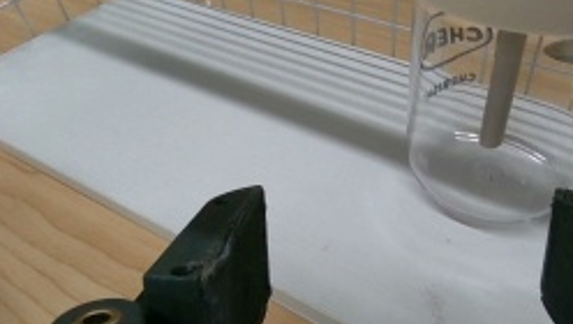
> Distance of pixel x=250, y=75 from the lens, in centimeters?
28.1 cm.
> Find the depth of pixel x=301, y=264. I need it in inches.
7.2 in.
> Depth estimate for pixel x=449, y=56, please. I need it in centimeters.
14.6 cm.
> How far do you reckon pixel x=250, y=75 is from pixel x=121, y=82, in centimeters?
7.0 cm.
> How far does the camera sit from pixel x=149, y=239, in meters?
0.225 m.
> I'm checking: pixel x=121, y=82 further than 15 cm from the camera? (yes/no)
Yes.
